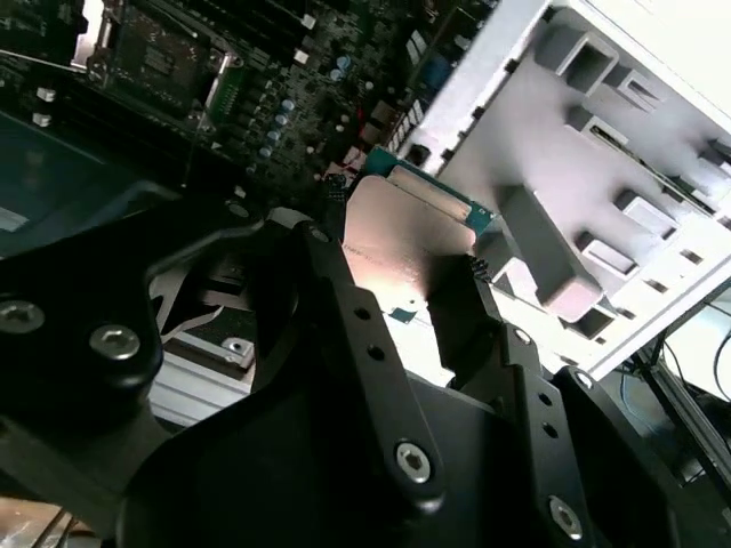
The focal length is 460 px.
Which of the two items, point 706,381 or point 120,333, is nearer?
point 120,333

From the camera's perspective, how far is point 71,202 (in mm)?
303

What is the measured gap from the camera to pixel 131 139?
346 mm

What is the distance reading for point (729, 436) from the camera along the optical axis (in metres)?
1.67

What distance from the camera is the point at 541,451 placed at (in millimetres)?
77

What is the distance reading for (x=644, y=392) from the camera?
169.9 centimetres

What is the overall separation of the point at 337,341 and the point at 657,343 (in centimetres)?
137.8

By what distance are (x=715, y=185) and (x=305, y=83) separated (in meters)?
0.34

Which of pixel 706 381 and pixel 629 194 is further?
pixel 706 381

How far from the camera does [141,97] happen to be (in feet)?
1.08

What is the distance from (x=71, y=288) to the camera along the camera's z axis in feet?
0.22

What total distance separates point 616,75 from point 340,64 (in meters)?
0.19

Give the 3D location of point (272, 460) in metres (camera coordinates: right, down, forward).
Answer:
(-0.012, 0.025, 0.061)

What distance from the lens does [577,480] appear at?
7.5 cm

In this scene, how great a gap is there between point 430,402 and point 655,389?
4.260ft

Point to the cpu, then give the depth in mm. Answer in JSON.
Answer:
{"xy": [406, 230], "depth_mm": 142}

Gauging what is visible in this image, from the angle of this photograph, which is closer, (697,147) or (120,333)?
(120,333)

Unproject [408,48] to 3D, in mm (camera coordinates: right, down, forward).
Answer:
(28, -141, 284)
